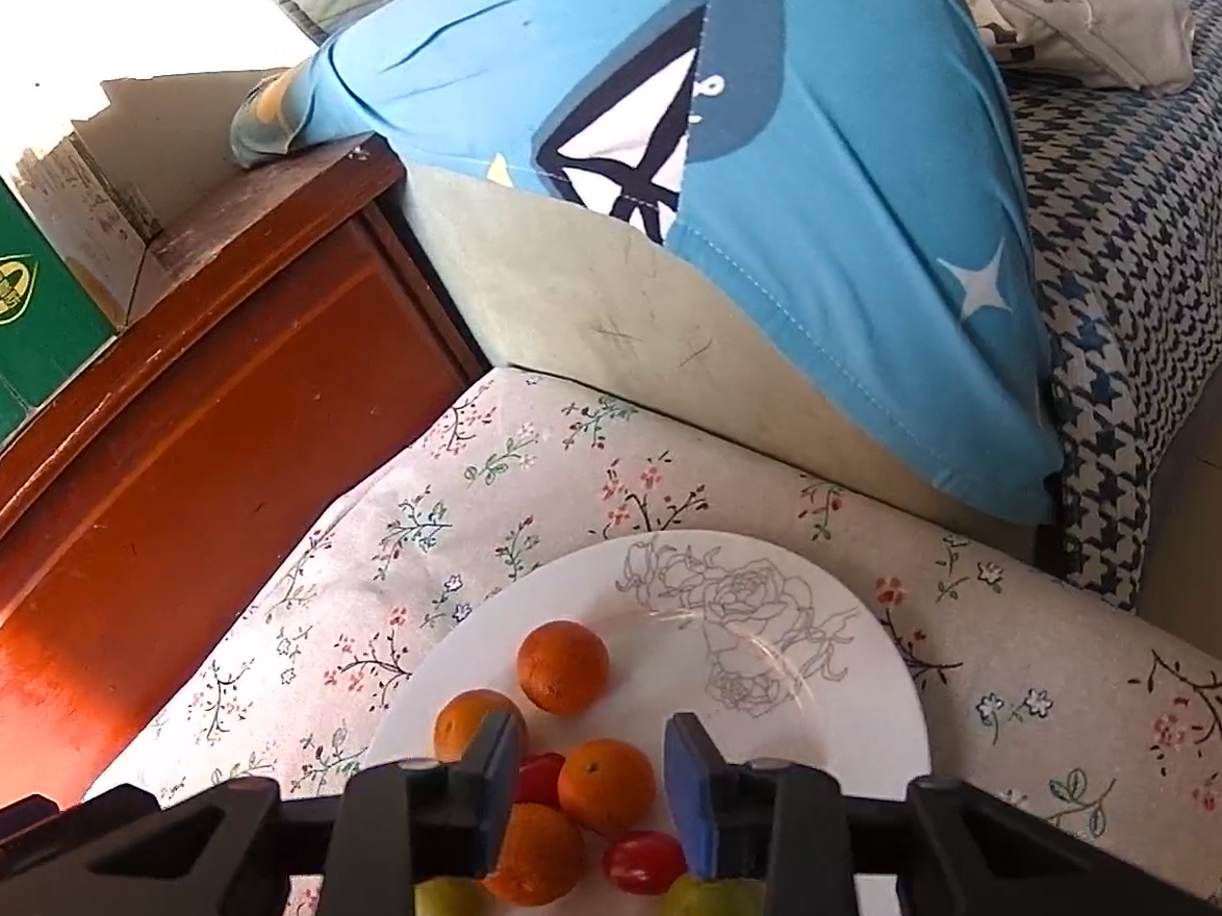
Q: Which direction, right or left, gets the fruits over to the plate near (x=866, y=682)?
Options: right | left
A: right
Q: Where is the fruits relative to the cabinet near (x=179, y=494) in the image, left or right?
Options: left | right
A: right
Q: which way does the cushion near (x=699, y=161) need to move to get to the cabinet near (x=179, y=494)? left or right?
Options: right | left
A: left
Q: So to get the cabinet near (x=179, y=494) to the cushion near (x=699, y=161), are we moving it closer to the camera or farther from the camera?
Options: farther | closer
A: closer
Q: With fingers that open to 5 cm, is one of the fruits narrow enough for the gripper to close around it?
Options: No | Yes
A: Yes
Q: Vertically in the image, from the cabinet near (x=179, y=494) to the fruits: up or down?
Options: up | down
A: down
